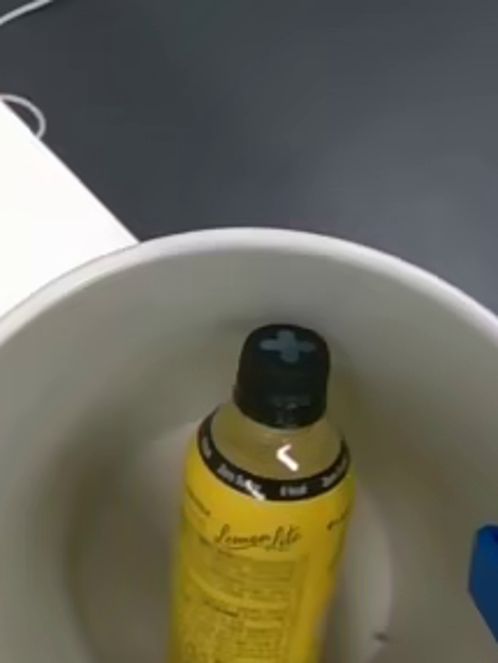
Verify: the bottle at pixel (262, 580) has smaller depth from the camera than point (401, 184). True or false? True
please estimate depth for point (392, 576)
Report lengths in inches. 17.6 inches
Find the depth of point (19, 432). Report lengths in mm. 313 millimeters
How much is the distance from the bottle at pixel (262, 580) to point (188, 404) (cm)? 12.1 centimeters
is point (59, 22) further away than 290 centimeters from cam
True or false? False
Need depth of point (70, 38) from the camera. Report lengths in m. 1.319 meters
